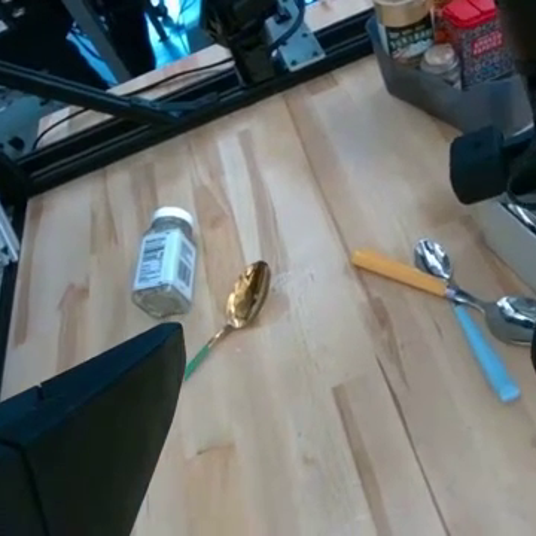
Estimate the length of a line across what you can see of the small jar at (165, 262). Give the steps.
Actual size ≈ 5.3 cm
Edge pixels: (139, 260), (194, 265)
Apparent size = √((194 − 139)² + (265 − 260)²) = 55 px
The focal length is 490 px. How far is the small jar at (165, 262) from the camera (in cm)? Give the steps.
Distance from the camera = focal length × actual size ÷ apparent size = 490 × 5.3 ÷ 55 = 47.2 cm
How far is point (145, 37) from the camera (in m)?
1.842
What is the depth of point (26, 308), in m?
0.537
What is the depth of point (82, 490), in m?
0.069
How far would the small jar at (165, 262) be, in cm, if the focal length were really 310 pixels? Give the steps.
Distance from the camera = focal length × actual size ÷ apparent size = 310 × 5.3 ÷ 55 = 29.9 cm
